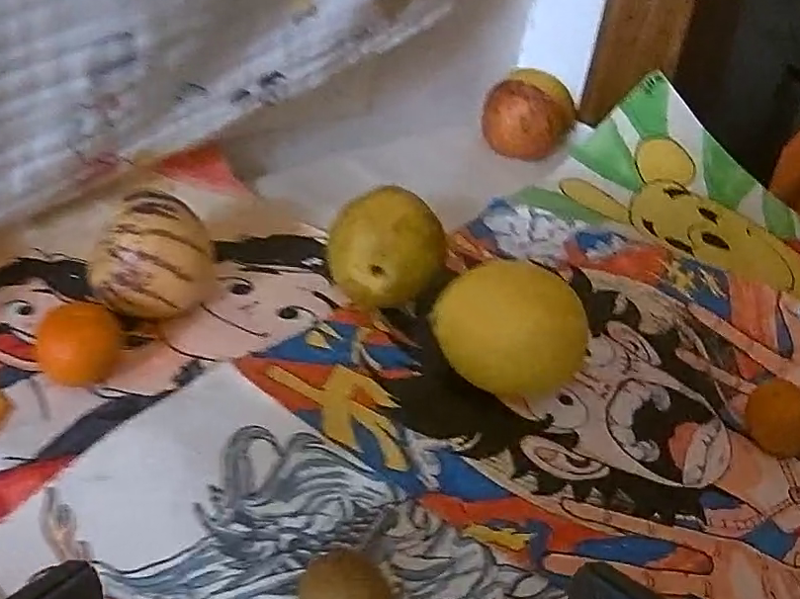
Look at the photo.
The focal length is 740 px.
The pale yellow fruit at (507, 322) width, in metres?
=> 0.063 metres
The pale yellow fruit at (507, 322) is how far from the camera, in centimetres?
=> 27.6 centimetres
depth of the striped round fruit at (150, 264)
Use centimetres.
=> 27.7 centimetres
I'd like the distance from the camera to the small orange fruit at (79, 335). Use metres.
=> 0.256 metres
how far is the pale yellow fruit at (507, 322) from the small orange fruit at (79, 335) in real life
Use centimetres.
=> 16.1 centimetres
